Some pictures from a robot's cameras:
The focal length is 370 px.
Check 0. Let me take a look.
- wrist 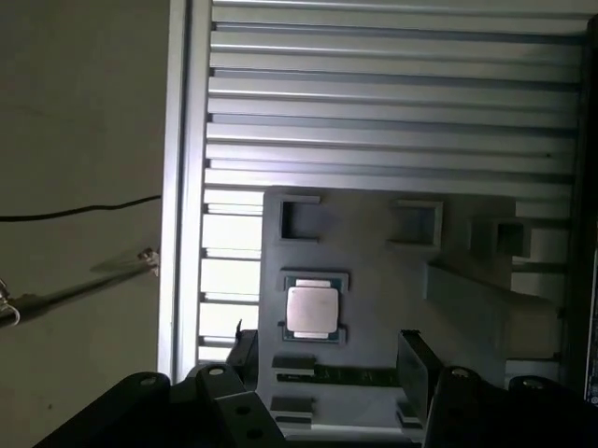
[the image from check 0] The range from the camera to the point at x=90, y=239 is one hundred sixteen centimetres.
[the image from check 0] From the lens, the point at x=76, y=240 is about one hundred sixteen centimetres away.
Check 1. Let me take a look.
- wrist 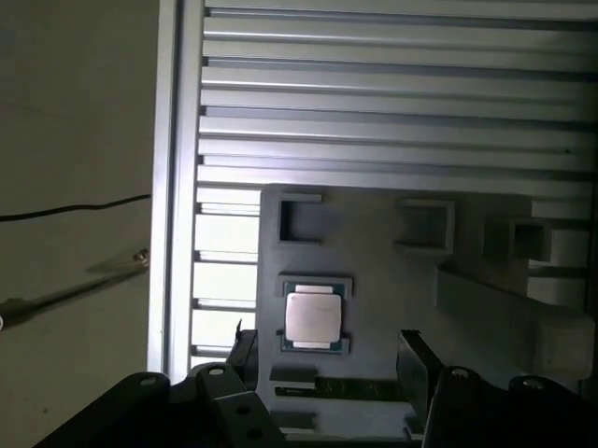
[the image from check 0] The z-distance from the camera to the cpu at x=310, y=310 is thirty-one centimetres.
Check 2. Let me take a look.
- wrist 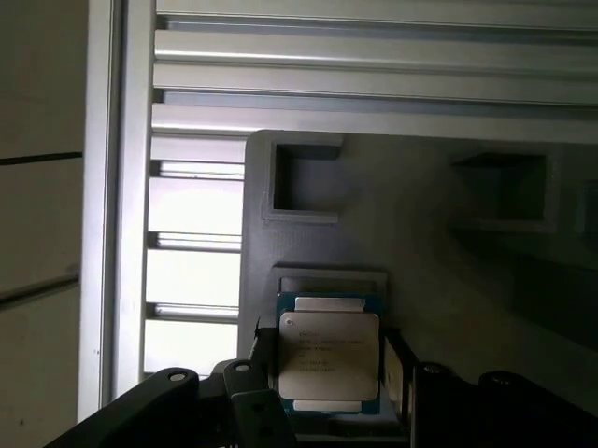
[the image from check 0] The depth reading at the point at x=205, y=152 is thirty-three centimetres.
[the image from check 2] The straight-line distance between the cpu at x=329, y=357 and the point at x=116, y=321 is thirteen centimetres.
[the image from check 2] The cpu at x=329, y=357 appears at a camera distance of fifteen centimetres.
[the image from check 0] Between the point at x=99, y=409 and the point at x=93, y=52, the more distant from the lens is the point at x=93, y=52.
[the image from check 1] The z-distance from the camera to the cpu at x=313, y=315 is twenty-eight centimetres.
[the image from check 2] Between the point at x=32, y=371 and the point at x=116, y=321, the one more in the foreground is the point at x=116, y=321.
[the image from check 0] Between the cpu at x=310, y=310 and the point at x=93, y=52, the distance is one hundred twenty-three centimetres.
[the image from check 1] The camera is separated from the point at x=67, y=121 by one hundred thirteen centimetres.
